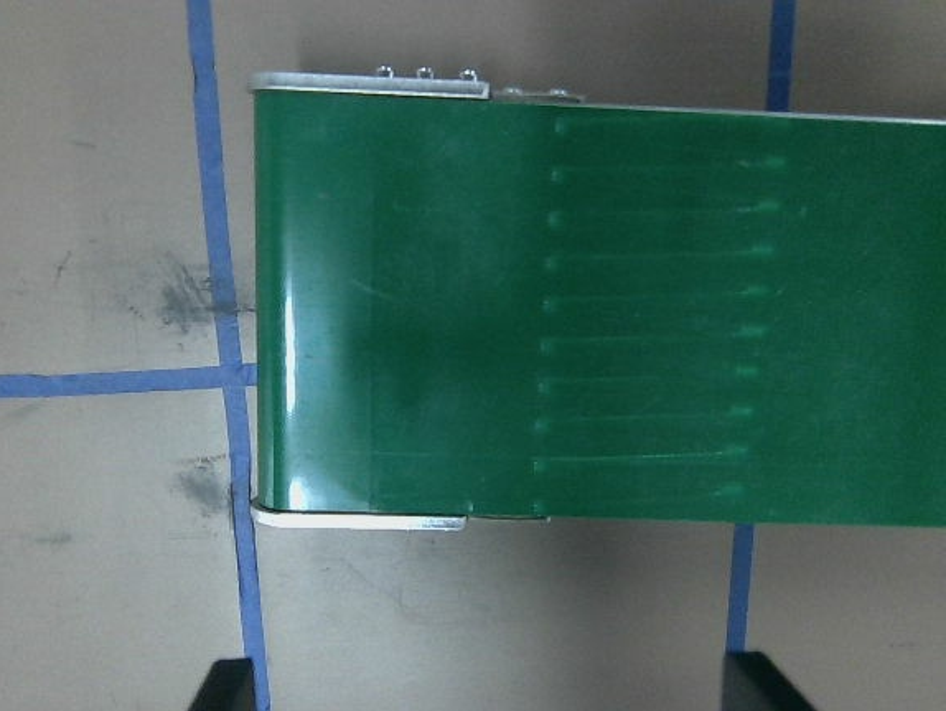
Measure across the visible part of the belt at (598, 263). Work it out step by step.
Real size: about 14.9 cm
Endpoints: (598, 106), (598, 517)
Apparent size = 517 - 106 = 411 px
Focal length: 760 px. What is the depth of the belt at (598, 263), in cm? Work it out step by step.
Depth = focal length * real size / apparent size = 760 * 14.9 / 411 = 27.6 cm
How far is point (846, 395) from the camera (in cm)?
28.7
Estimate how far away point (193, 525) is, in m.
0.366
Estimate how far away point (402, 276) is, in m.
0.273
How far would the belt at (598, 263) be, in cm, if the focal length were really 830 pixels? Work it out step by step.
Depth = focal length * real size / apparent size = 830 * 14.9 / 411 = 30.1 cm
